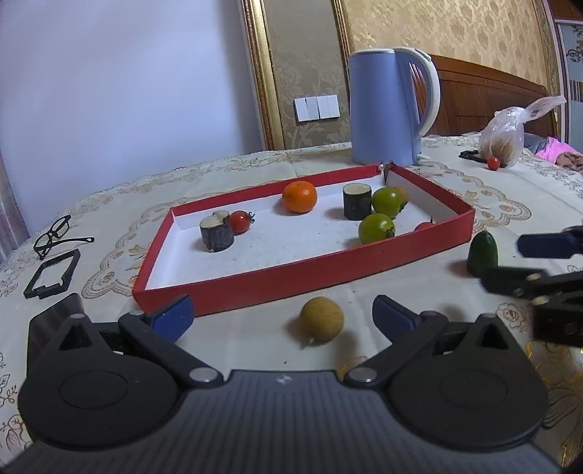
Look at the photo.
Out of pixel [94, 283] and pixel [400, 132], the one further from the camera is pixel [400, 132].
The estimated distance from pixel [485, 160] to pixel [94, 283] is 0.715 metres.
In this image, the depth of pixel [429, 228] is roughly 0.204 metres.
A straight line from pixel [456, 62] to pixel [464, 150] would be 0.909 metres long.
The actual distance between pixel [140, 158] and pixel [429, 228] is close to 1.052 metres.
